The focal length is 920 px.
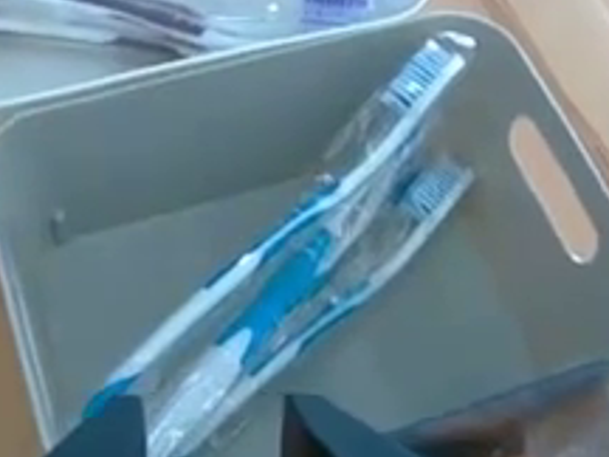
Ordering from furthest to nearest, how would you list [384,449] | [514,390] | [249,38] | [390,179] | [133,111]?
[249,38]
[390,179]
[133,111]
[514,390]
[384,449]

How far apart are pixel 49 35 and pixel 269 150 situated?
0.111 meters

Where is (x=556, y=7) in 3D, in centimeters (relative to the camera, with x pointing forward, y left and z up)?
(46.6, -11.6, 10.3)

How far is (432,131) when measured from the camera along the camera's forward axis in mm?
356

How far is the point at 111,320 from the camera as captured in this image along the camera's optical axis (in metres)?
0.350

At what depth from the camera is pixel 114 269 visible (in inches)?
14.20

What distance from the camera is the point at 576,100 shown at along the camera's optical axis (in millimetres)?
440

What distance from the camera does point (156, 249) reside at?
0.368m

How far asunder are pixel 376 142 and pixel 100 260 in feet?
0.386

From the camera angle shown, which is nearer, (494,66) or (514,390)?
(514,390)

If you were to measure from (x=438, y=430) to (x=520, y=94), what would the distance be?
128 millimetres

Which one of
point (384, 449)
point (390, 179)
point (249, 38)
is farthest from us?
point (249, 38)

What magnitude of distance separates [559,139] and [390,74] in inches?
2.56

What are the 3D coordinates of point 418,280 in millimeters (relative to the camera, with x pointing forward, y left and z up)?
(375, -43, -21)

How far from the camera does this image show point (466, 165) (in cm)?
37.3

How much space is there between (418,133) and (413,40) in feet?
0.110

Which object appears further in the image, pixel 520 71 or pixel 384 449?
pixel 520 71

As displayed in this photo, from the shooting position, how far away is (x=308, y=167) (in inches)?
15.23

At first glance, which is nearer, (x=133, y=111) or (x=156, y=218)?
(x=133, y=111)

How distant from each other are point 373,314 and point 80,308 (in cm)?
11.4

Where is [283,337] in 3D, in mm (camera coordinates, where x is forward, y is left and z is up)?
(326, 8, -38)

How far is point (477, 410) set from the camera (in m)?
0.285

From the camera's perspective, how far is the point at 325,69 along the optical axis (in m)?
0.341
